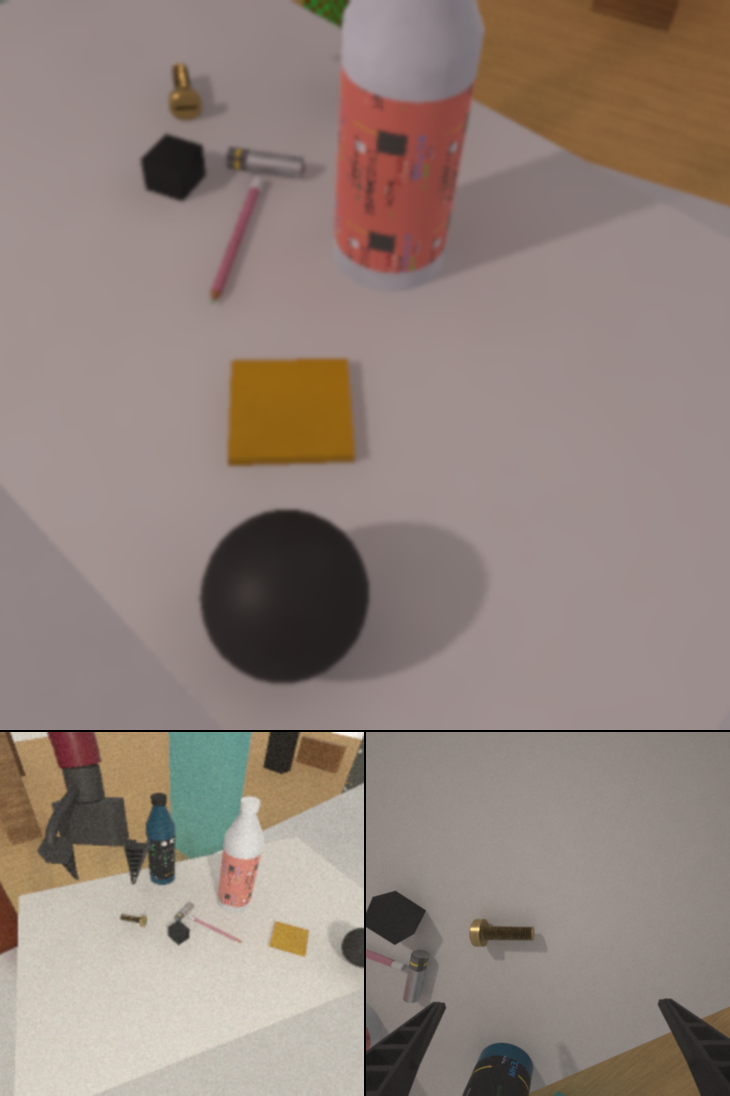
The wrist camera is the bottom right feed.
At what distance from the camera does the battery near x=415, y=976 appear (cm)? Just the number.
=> 20.9
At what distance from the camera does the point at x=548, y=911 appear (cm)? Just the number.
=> 19.3
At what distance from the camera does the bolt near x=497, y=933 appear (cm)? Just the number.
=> 18.6
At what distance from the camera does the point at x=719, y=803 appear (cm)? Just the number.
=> 15.9
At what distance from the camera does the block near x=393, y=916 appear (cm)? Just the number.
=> 18.2
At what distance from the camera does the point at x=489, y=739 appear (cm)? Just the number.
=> 16.2
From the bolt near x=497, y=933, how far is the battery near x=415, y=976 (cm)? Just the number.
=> 9.0
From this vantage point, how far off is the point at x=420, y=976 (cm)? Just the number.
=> 21.2
